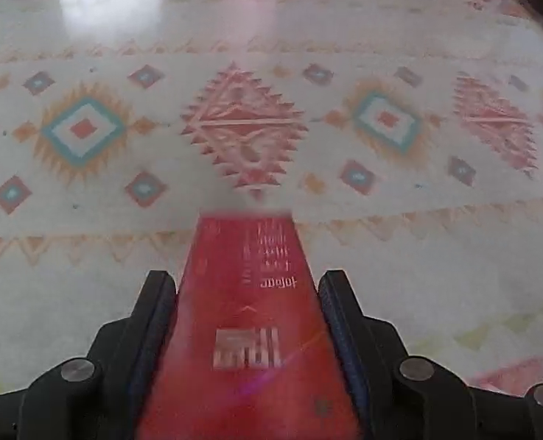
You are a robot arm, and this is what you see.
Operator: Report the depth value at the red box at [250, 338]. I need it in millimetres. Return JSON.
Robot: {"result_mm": 95}
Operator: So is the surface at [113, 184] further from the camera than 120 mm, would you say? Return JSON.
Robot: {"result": true}
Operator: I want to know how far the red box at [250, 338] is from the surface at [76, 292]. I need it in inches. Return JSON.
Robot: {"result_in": 4.8}
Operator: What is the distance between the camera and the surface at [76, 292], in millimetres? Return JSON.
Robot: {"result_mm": 187}
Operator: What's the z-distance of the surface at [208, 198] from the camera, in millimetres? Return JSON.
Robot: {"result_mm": 227}
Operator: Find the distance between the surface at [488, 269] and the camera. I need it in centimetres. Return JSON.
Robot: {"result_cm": 22.6}
